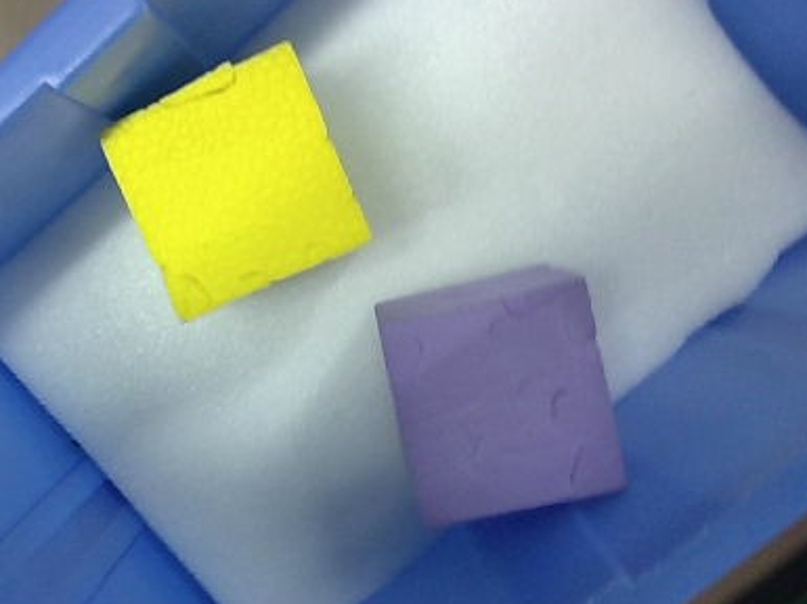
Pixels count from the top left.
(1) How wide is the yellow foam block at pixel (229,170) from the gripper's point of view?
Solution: 0.058 metres
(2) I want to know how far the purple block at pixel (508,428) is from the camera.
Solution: 0.276 metres
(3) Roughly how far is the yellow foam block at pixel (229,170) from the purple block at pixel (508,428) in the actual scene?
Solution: 0.107 metres
